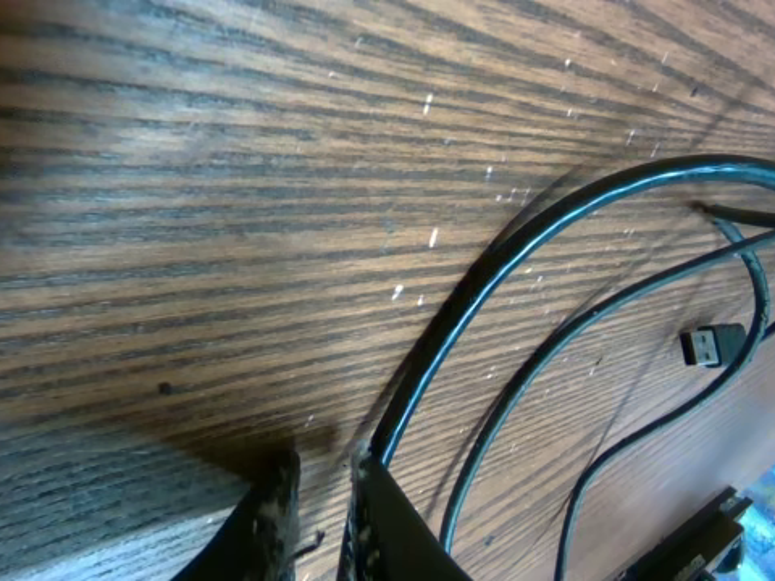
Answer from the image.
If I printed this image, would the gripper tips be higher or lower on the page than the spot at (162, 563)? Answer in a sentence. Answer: In the image, the gripper tips appear higher than the spot at (162, 563).
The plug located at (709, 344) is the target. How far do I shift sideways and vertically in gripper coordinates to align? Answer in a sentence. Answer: Move 13.6 cm right and 2.6 cm down.
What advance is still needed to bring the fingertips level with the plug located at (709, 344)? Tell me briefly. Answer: 8.8 cm forward.
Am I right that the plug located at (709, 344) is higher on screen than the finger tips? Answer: Yes.
